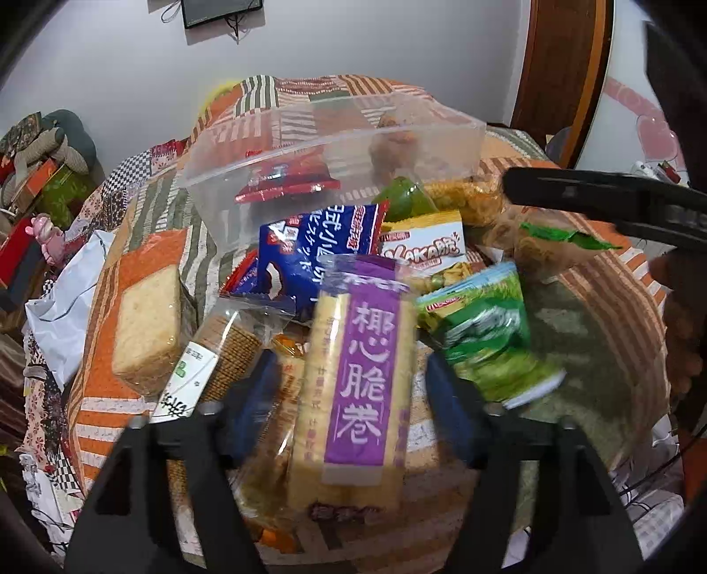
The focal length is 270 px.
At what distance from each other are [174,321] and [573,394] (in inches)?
8.95

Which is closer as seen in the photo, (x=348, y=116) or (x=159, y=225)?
(x=159, y=225)

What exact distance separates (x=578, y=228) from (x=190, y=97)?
1.650 m

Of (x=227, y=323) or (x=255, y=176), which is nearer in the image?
(x=227, y=323)

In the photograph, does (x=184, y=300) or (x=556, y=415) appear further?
(x=184, y=300)

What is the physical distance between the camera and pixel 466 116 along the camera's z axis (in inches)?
8.03

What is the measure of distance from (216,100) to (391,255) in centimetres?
83.2

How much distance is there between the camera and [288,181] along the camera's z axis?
176 millimetres

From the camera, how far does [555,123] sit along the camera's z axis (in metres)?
1.282

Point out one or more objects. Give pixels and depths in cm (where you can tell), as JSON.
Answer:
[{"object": "clear bin", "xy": [335, 145]}, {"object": "purple-labelled roll pack", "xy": [353, 388], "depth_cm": 9.2}]

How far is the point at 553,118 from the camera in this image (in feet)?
4.199

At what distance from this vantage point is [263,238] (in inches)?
5.51

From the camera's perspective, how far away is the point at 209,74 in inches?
36.89

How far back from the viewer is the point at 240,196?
17.0 centimetres

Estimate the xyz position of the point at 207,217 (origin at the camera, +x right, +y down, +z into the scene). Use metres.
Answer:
(-0.106, -0.049, 0.171)

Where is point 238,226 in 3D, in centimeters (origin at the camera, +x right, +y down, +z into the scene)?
(-8.7, -4.4, 18.8)

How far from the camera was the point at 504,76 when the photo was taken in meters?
1.410

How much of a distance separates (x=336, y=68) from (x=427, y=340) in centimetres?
164.0
